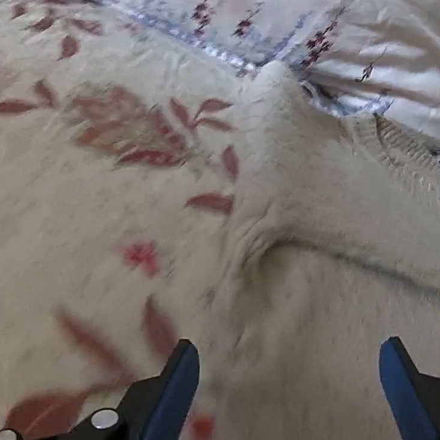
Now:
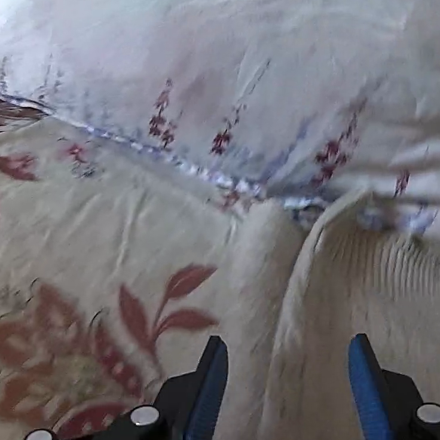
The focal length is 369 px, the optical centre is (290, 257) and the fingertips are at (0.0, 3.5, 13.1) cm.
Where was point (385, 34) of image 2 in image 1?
out of view
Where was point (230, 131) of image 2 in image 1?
[251, 19]
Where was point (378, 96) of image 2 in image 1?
[353, 6]
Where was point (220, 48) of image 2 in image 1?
out of view
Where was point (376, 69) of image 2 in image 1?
out of view
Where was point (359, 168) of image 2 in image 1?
[337, 55]
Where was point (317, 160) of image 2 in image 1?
[308, 45]
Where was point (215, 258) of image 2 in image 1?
[232, 99]
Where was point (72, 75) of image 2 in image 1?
out of view
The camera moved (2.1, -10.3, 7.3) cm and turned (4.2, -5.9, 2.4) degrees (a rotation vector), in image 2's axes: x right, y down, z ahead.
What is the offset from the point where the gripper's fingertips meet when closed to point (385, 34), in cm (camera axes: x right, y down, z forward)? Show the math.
Match in image 1: out of view, so can't triangulate
Depth by eye ≈ 16.0 cm
Right of the camera ≈ 4.9 cm
Down from the camera ≈ -11.4 cm
From the fingertips = (right, down, depth) - fingertips = (4.9, -11.4, 16.0) - (0.0, 3.5, 13.1) = (4.9, -14.9, 2.9) cm
Between the fingers? no
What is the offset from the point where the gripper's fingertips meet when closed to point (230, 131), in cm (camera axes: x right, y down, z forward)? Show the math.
Match in image 1: (251, 19)
Lens distortion: too large to triangulate
Depth by eye ≈ 19.7 cm
Right of the camera ≈ -3.4 cm
Down from the camera ≈ -7.1 cm
From the fingertips = (right, down, depth) - fingertips = (-3.4, -7.1, 19.7) - (0.0, 3.5, 13.1) = (-3.4, -10.6, 6.6) cm
Between the fingers? no
